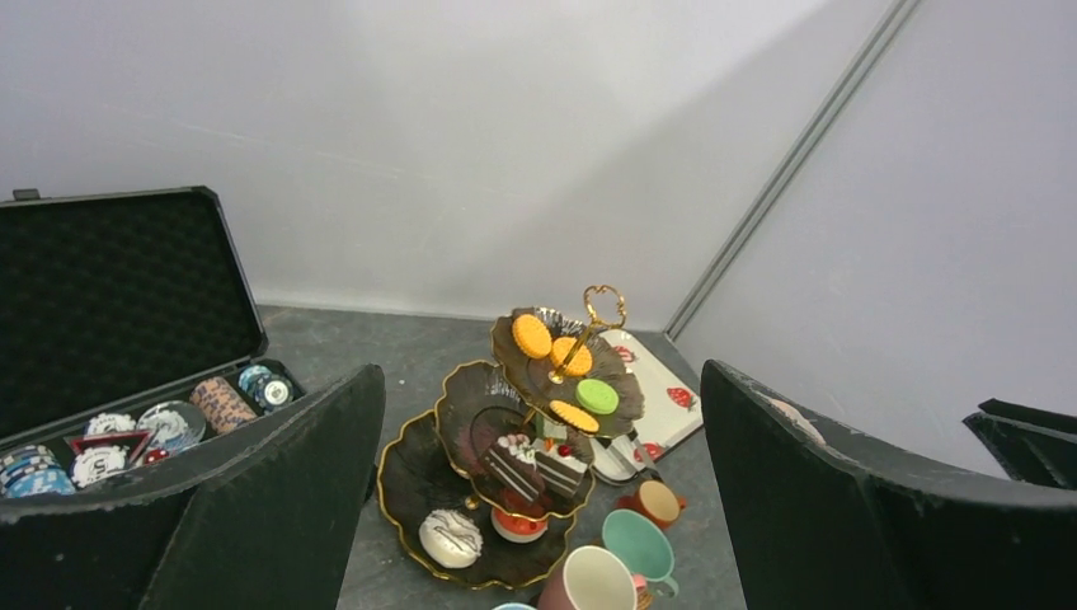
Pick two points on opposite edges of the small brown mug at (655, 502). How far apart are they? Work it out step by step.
Physical size ≈ 6.8 cm
Opposite edges: (635, 493), (680, 514)
Size in the image = √((680 − 635)² + (514 − 493)²) = 50 px
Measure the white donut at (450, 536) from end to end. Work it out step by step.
Physical size ≈ 6.9 cm
Opposite edges: (423, 521), (477, 557)
Size in the image = √((477 − 423)² + (557 − 521)²) = 65 px
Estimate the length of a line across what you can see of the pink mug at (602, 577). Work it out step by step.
Physical size ≈ 8.9 cm
Opposite edges: (549, 577), (633, 577)
Size in the image = 633 − 549 = 84 px
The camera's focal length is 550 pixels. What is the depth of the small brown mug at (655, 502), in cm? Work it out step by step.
Depth = focal length × physical size / size in the image = 550 × 6.8 / 50 = 74.8 cm
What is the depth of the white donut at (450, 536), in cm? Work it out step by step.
Depth = focal length × physical size / size in the image = 550 × 6.9 / 65 = 58.4 cm
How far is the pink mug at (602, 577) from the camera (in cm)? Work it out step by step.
Depth = focal length × physical size / size in the image = 550 × 8.9 / 84 = 58.3 cm
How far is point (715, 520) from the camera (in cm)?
82.6
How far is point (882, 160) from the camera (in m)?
0.915
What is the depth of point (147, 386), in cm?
56.9
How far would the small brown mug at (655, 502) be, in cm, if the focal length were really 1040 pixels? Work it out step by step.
Depth = focal length × physical size / size in the image = 1040 × 6.8 / 50 = 141.4 cm
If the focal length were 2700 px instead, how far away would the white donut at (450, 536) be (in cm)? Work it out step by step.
Depth = focal length × physical size / size in the image = 2700 × 6.9 / 65 = 286.6 cm
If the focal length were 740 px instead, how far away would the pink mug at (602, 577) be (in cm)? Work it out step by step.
Depth = focal length × physical size / size in the image = 740 × 8.9 / 84 = 78.4 cm
